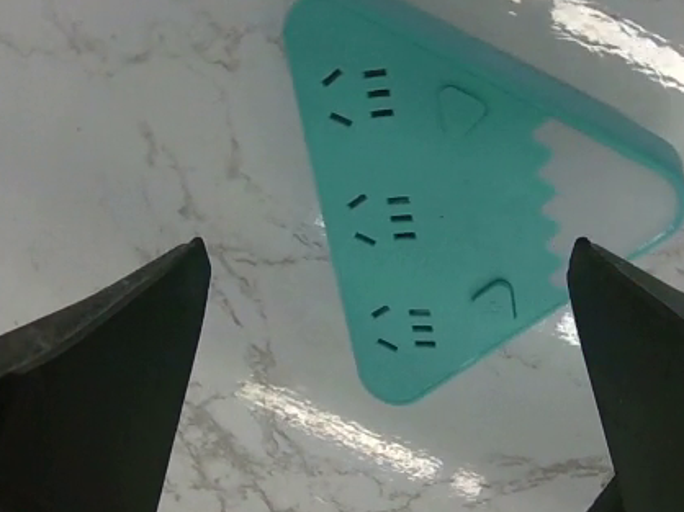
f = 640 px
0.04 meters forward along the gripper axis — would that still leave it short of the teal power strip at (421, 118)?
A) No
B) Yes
B

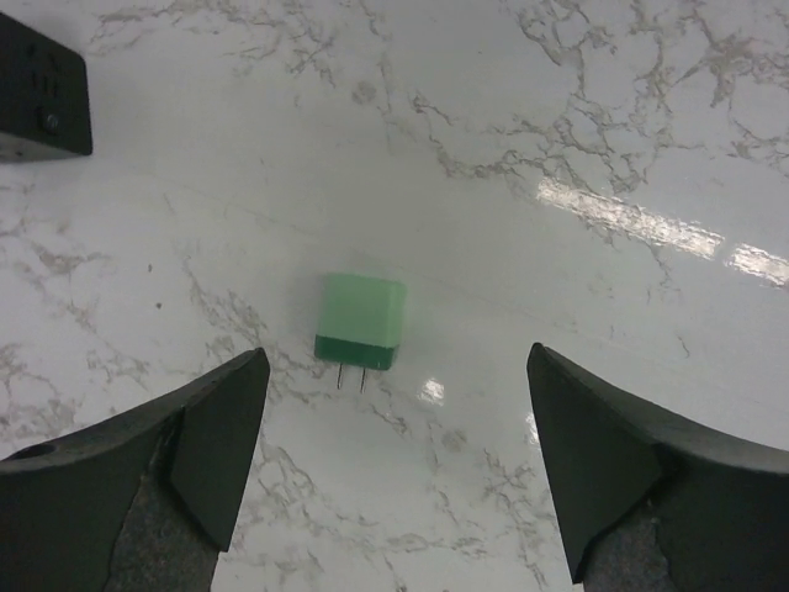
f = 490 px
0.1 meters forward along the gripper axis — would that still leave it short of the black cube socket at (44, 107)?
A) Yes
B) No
A

